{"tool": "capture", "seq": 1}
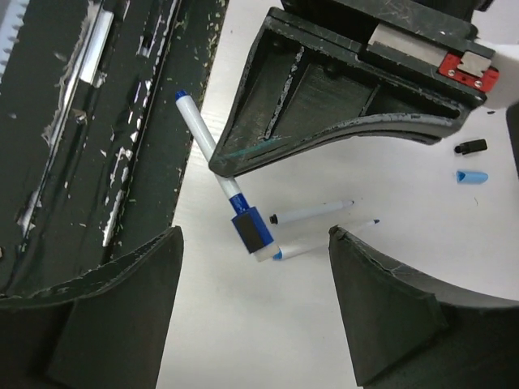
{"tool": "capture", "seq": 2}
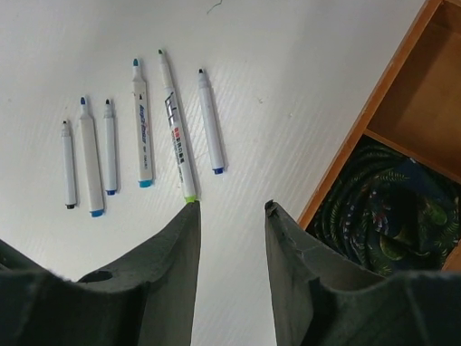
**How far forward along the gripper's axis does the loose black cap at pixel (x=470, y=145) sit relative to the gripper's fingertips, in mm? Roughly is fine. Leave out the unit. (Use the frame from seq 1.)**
170

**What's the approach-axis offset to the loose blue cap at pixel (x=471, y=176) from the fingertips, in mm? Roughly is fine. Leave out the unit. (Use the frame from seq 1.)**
142

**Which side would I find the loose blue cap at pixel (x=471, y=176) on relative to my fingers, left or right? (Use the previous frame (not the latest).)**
right

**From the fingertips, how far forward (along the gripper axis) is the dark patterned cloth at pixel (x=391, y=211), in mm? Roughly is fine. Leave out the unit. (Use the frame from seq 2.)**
24

